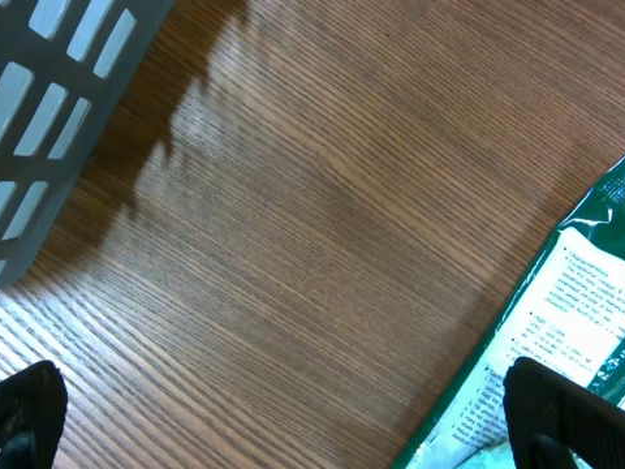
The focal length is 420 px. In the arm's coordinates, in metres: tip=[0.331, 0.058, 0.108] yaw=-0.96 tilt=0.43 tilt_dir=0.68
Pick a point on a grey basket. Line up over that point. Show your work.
Grey basket: at (0, 73)
Spot straight below the gripper: (293, 295)
Error right in the image ≈ -0.086 m
Error up in the image ≈ 0.080 m
Image right, in the arm's axes = (cos(yaw), sin(yaw)) = (cos(-0.96), sin(-0.96)) = (0.574, -0.819)
Image up, in the arm's axes = (-sin(yaw), cos(yaw)) = (0.819, 0.574)
Move = error right · image right + error up · image up = -0.086 · (0.574, -0.819) + 0.080 · (0.819, 0.574) = (0.016, 0.116) m
Goal = tip + move = (0.331, 0.058) + (0.016, 0.116) = (0.347, 0.174) m
Length of the move = √(0.016² + 0.116²) = 0.117 m
Lined up already (within 0.02 m)? 0.117 ≥ 0.02, so no
